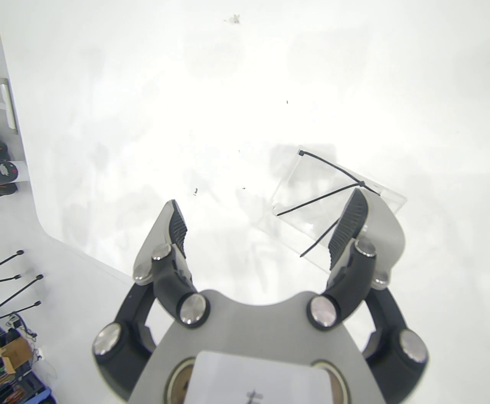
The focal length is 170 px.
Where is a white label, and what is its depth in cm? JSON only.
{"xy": [222, 378], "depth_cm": 4.3}
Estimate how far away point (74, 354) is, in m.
2.341
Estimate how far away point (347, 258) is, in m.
0.072
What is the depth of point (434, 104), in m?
0.140
